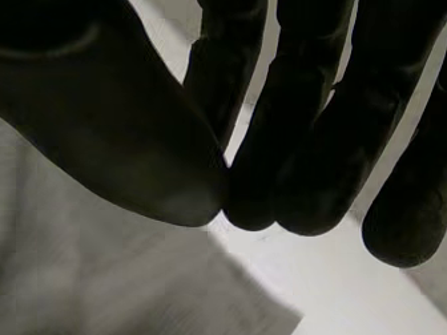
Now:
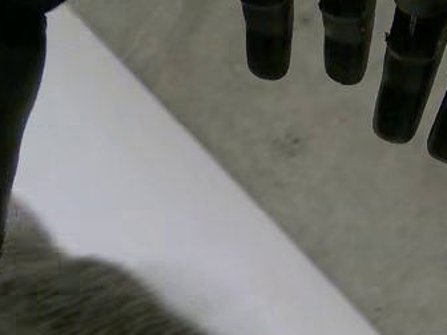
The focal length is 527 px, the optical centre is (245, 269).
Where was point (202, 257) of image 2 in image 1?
[357, 311]
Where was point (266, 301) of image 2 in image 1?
out of view
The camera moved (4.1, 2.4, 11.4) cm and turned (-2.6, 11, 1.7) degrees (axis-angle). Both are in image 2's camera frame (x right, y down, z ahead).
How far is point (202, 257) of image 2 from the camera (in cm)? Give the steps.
Same point in image 1: (357, 311)
Lens distortion: small
Without the rotation = (357, 311) rotated by (2.6, -11, -1.7) degrees = (255, 285)
Parallax in x = 255 − 202 = 53 px
Pixels from centre = 255 − 245 = 10 px
Depth = (focal length × move right − pixels from centre × move ahead) / parallax = (527 × 4.1 − 10 × 11.4) / 53 = (2160.7 − 114) / 53 = 2046.7 / 53 = 38.6 cm
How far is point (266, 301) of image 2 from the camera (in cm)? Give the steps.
Same point in image 1: out of view, so can't triangulate
Depth ≈ 41.4 cm
